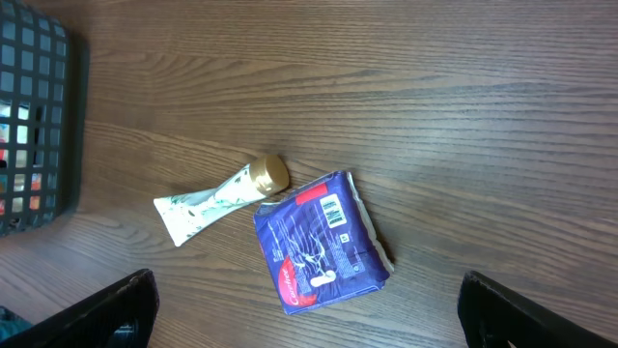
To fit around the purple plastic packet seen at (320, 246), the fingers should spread 126 mm.
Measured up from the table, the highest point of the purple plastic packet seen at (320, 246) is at 62 mm.
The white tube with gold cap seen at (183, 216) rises 53 mm from the table.
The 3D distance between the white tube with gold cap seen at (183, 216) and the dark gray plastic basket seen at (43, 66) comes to 341 mm.
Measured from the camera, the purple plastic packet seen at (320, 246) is 330 mm away.
